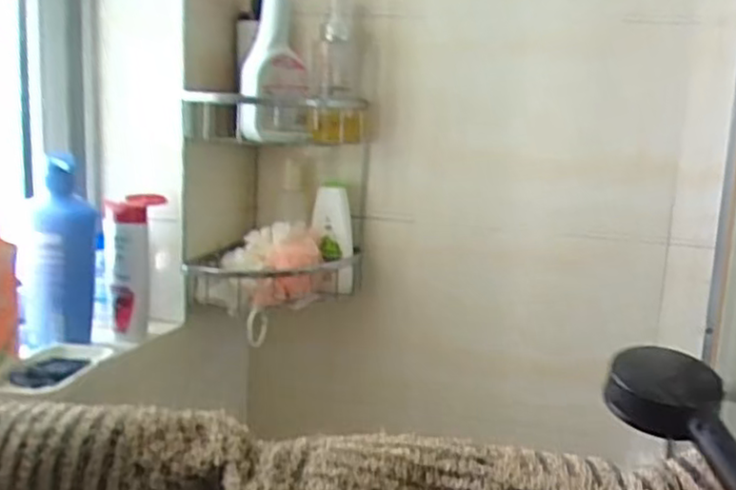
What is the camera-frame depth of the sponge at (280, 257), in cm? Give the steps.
Edge pixels: (220, 261), (323, 261)
Real size parallel to the image plane: about 14.5 cm
Size in pixels = 323 - 220 = 103 px
Focal length: about 680 px
Depth = focal length * real size / size in pixels = 680 * 14.5 / 103 = 95.7 cm
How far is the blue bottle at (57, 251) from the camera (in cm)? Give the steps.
Edge pixels: (61, 153), (52, 344)
Real size parallel to the image plane: about 22.4 cm
Size in pixels = sqrt((61 - 52)^2 + (344 - 153)^2) = 191 px
Depth = focal length * real size / size in pixels = 680 * 22.4 / 191 = 79.7 cm
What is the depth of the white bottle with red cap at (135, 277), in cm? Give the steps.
Edge pixels: (140, 193), (118, 341)
Real size parallel to the image plane: about 19.2 cm
Size in pixels = sqrt((140 - 118)^2 + (341 - 193)^2) = 150 px
Depth = focal length * real size / size in pixels = 680 * 19.2 / 150 = 87.0 cm
